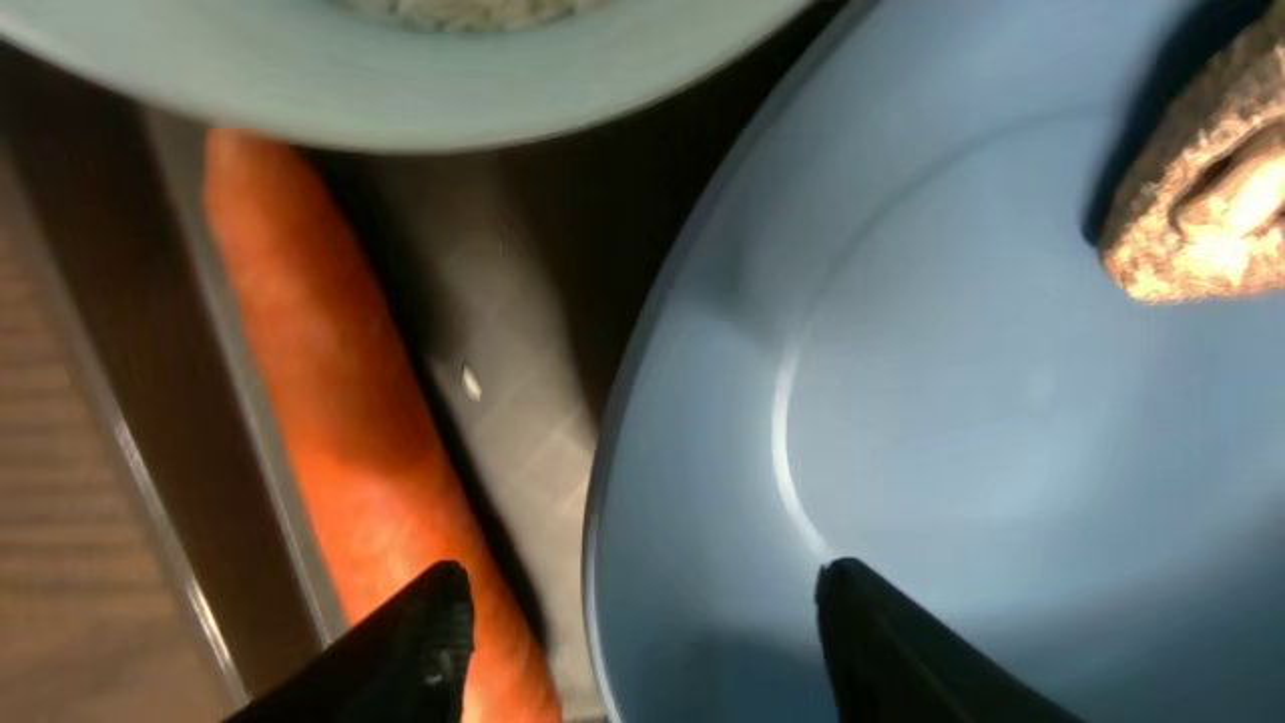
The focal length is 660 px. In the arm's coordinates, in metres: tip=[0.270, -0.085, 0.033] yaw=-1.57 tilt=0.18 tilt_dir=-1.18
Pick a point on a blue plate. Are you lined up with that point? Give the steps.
Blue plate: at (908, 402)
Where the gripper would land: (640, 591)
Gap right in the image ≈ 0.064 m
Gap up in the image ≈ 0.008 m
Image right, in the arm's axes = (cos(yaw), sin(yaw)) = (cos(-1.57), sin(-1.57)) = (0.001, -1.000)
Image up, in the arm's axes = (-sin(yaw), cos(yaw)) = (1.000, 0.001)
Move = gap right · image right + gap up · image up = 0.064 · (0.001, -1.000) + 0.008 · (1.000, 0.001) = (0.008, -0.064) m
Goal = tip + move = (0.270, -0.085) + (0.008, -0.064) = (0.278, -0.149) m
Distance to move = √(0.008² + (-0.064)²) = 0.064 m
Lined up (within 0.02 m)? 0.064 ≥ 0.02, so no
